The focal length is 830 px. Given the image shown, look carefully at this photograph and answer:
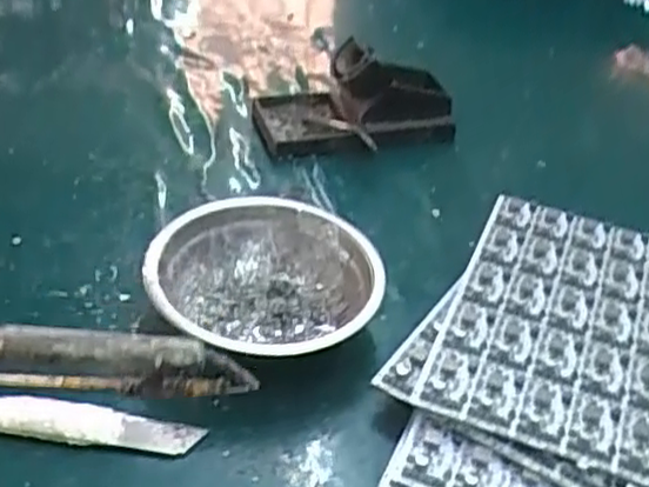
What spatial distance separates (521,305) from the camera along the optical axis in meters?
0.46

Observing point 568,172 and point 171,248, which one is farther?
point 568,172

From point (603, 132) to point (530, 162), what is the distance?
2.46 inches

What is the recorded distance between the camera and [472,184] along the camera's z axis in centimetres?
59.8

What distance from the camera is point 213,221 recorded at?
48.2cm

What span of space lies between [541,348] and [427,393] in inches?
2.87

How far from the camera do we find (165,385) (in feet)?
0.95

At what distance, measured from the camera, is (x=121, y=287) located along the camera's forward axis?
0.48 metres

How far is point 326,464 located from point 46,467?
0.13 meters

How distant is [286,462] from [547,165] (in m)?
0.34

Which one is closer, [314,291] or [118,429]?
[118,429]

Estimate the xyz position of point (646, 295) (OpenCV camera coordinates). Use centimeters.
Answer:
(18.6, 3.0, 47.3)

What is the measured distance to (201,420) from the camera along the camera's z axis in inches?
16.39

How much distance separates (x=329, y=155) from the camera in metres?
0.60

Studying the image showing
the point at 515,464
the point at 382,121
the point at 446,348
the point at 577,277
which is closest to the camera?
the point at 515,464

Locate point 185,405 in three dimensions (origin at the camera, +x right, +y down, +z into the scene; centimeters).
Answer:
(-6.9, 8.1, 41.4)

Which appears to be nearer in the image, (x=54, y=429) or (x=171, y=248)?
(x=54, y=429)

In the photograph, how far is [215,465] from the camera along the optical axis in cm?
39.9

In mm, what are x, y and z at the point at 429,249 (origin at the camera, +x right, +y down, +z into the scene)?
(68, 4, 535)

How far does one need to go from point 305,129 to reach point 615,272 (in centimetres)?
24.4

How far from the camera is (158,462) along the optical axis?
1.302 feet

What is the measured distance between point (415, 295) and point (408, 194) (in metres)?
0.09

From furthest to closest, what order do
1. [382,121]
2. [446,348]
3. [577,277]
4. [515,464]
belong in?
[382,121]
[577,277]
[446,348]
[515,464]
